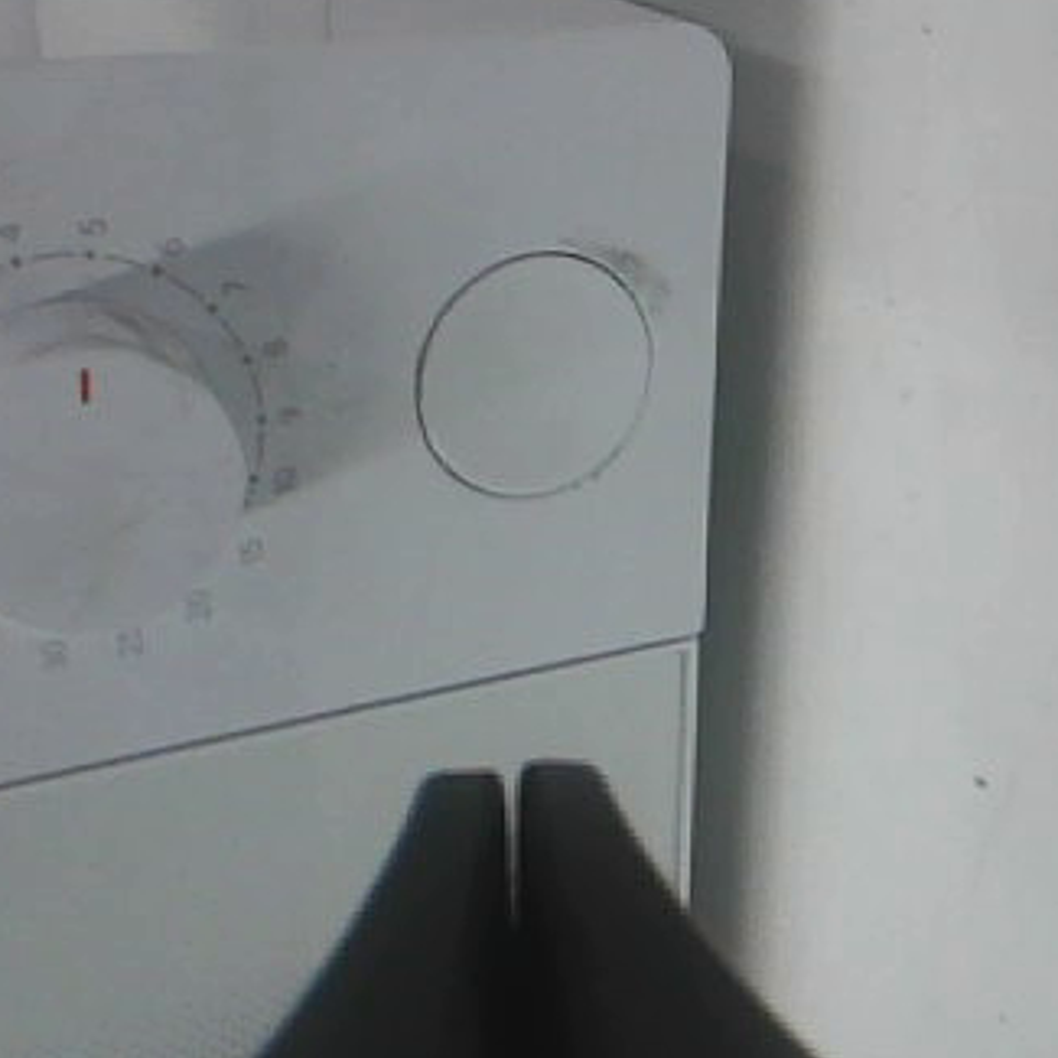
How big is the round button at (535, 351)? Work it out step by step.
Real size ≈ 3.5 cm
Endpoints: (535, 252), (535, 496)
Apparent size = 496 − 252 = 244 px
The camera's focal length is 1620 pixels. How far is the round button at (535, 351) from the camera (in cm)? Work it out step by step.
Depth = focal length × real size / apparent size = 1620 × 3.5 / 244 = 23.2 cm
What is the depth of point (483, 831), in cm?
10.5
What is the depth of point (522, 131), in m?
0.209
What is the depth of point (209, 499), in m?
0.193
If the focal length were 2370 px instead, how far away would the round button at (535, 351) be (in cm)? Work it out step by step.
Depth = focal length × real size / apparent size = 2370 × 3.5 / 244 = 34.0 cm
